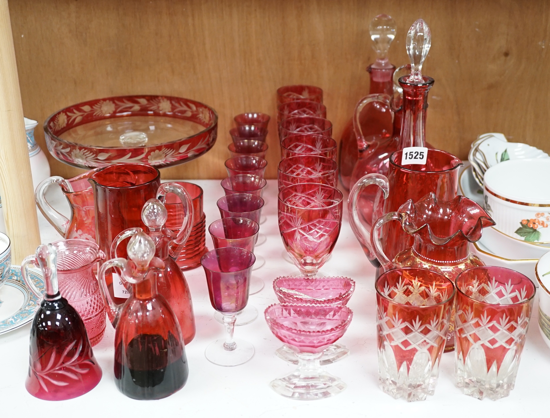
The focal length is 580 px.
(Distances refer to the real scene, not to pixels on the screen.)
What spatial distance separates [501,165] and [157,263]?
77cm

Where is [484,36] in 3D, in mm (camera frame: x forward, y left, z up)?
(1255, -456, 377)

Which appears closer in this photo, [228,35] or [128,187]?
[128,187]

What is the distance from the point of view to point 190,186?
105cm

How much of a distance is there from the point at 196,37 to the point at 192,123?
0.62 ft

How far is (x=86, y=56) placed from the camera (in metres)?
1.29

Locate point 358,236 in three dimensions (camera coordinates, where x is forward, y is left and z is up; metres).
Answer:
(0.93, -0.14, -0.04)

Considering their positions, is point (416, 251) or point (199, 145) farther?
point (199, 145)

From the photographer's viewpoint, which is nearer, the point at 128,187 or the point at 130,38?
the point at 128,187

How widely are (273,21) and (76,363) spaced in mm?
845

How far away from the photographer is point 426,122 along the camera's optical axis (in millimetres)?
1308

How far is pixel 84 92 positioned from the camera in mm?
1334

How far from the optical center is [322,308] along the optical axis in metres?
0.73

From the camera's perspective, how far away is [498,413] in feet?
2.28

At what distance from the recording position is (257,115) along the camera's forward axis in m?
1.30

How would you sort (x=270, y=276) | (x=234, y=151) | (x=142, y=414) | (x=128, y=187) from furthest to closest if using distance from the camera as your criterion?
1. (x=234, y=151)
2. (x=270, y=276)
3. (x=128, y=187)
4. (x=142, y=414)

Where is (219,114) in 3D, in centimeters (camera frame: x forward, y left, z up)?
(136, 13, 22)

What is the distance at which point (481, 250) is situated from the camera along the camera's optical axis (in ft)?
3.18

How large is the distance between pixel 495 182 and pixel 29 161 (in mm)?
868

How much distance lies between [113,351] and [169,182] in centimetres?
25

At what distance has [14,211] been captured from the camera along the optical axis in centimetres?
96

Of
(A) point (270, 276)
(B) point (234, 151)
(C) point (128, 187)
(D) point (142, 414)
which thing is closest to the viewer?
(D) point (142, 414)

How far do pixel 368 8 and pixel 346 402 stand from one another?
853 millimetres
